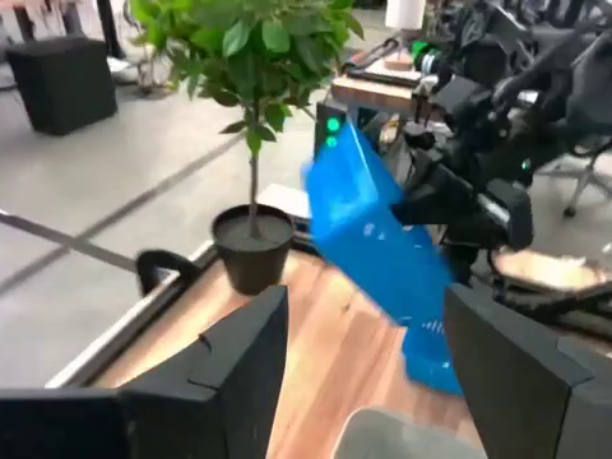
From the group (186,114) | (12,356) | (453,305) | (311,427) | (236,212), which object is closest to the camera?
(453,305)

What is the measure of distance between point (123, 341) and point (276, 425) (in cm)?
22.6

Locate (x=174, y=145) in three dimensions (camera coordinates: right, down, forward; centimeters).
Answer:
(-96.6, -61.6, 311.0)

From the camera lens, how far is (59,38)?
10.341ft

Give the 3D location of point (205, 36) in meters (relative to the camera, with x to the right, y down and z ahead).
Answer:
(-0.094, -0.184, 0.398)

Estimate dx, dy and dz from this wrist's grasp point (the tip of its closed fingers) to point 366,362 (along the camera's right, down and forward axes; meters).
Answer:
(0.062, 0.154, 0.426)

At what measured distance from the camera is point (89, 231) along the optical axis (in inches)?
86.96

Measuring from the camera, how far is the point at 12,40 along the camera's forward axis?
3.561 metres

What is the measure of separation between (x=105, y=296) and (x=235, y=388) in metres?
1.970

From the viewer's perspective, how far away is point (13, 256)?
2026 millimetres

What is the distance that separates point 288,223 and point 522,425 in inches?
22.36

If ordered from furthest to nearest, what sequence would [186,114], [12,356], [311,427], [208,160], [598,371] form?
[186,114] → [208,160] → [12,356] → [311,427] → [598,371]

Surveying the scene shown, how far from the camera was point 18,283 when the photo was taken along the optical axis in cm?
187.9

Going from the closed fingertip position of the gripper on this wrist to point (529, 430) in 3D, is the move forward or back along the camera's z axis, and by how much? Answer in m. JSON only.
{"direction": "back", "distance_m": 0.042}

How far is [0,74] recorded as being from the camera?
3140mm

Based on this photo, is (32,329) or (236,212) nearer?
(236,212)

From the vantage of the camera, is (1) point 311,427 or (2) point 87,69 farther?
(2) point 87,69

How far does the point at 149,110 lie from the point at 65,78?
741 mm

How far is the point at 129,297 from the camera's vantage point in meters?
1.814

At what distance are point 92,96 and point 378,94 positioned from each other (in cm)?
257.7

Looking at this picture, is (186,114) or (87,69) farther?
(186,114)

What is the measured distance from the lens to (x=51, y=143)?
303.7cm

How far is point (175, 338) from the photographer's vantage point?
559mm

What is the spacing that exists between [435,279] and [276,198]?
0.536m

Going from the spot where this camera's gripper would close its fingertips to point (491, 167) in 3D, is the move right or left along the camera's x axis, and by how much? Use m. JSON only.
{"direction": "right", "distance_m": 0.138}

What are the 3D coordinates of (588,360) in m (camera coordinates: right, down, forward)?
(0.045, 0.021, 0.062)

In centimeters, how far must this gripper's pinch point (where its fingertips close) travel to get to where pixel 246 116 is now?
39.8
